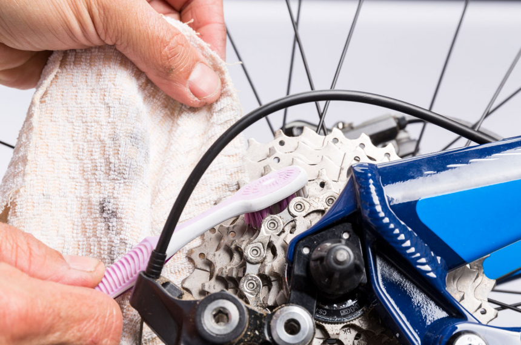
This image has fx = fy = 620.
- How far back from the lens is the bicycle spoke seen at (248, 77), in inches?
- About 18.5 inches
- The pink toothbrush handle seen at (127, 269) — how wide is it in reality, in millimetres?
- About 14 millimetres
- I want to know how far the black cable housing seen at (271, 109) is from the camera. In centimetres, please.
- About 30.9 centimetres
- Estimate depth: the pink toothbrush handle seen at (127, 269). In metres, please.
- About 0.325 metres
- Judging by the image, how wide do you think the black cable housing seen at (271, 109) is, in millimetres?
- About 5 millimetres
